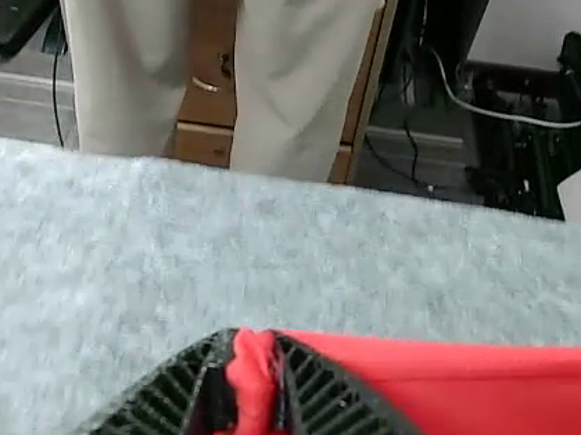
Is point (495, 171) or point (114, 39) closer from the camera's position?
point (114, 39)

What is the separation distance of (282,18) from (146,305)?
440 millimetres

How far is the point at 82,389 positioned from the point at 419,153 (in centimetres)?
115.8

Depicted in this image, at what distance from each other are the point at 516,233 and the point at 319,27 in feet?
1.338

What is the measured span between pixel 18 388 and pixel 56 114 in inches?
43.77

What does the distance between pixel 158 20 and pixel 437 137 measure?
84.1cm

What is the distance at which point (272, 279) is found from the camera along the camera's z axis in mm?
312

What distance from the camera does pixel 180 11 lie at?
27.27 inches

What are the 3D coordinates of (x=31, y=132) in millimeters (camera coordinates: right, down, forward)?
(-517, -170, 1257)

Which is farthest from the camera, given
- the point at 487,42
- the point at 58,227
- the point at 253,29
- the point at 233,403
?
the point at 487,42

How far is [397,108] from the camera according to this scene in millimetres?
1441

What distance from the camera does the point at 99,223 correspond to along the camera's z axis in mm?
334

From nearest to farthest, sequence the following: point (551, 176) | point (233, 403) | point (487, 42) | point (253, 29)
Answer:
point (233, 403) < point (253, 29) < point (551, 176) < point (487, 42)

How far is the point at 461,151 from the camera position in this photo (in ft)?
4.459

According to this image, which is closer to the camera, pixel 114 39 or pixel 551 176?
pixel 114 39

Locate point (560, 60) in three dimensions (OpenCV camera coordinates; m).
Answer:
(0.572, -0.332, 1.374)

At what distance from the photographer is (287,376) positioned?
11.3 centimetres

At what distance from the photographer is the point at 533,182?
122.8 centimetres

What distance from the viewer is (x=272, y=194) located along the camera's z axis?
1.140 ft

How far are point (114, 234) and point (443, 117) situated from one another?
1204 millimetres

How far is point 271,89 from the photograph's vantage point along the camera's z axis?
734mm

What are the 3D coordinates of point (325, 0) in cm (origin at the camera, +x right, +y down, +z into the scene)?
(3.5, -21.9, 65.1)
